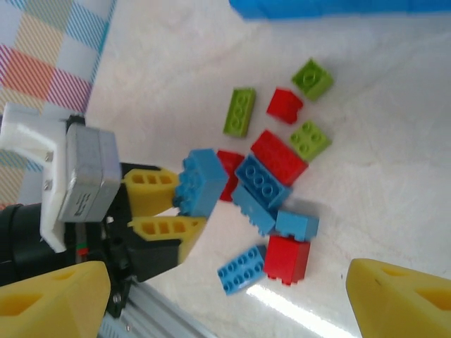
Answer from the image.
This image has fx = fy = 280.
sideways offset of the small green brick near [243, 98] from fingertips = 2.5 centimeters right.
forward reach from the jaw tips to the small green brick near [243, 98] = 30.2 centimeters.
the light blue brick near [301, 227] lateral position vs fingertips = 7.3 centimeters right.
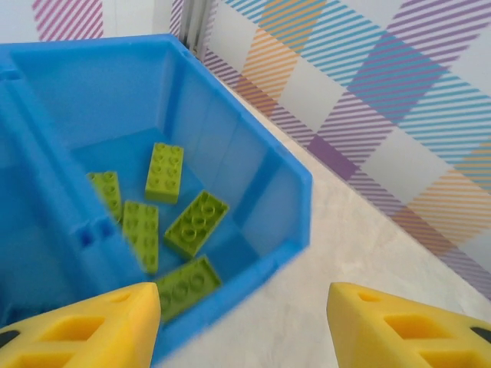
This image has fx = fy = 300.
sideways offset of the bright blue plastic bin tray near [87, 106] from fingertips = 14.5 centimeters left.
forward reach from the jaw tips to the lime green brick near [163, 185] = 19.6 centimeters.
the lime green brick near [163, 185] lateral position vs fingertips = 7.6 centimeters left.
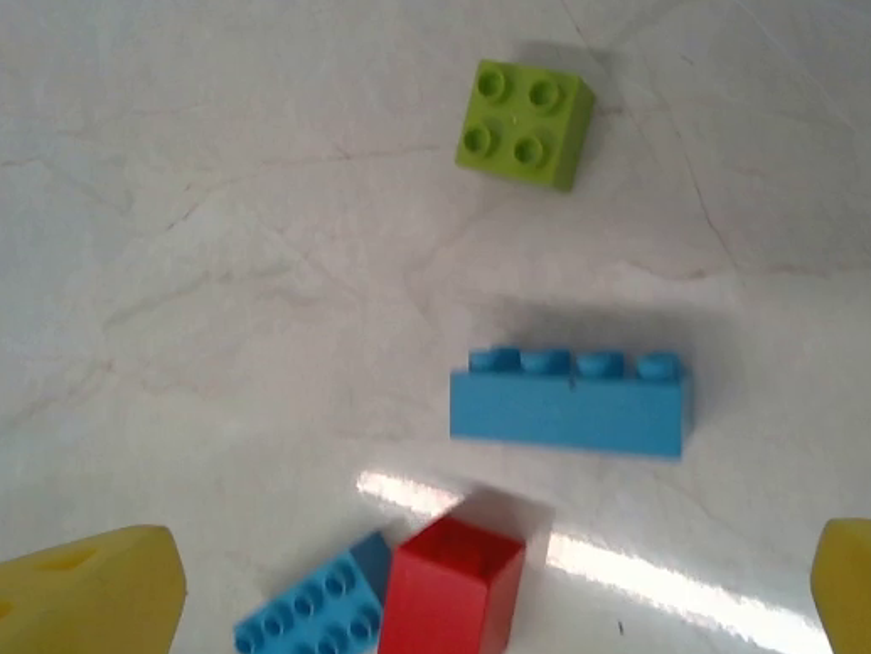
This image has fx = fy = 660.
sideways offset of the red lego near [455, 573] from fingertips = 1.0 centimeters left.
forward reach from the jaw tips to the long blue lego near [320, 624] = 8.5 centimeters.
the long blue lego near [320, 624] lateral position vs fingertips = 5.7 centimeters left.
